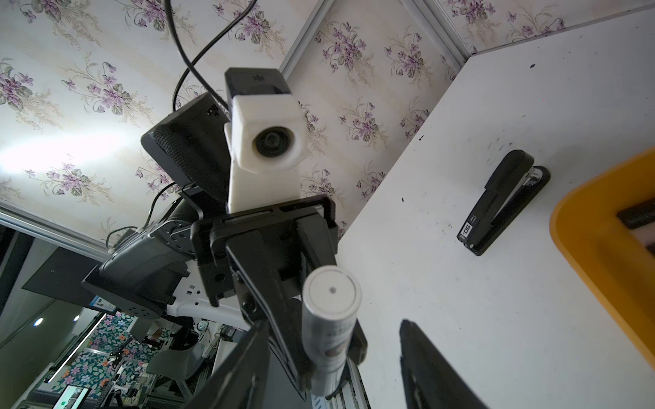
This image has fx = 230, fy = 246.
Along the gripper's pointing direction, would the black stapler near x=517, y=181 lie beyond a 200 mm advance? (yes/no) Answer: Yes
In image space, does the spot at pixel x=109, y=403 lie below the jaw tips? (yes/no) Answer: Yes
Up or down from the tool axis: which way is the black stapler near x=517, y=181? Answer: Down
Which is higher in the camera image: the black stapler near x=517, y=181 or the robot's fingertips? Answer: The black stapler near x=517, y=181
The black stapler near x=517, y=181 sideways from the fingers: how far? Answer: 0.263 m right
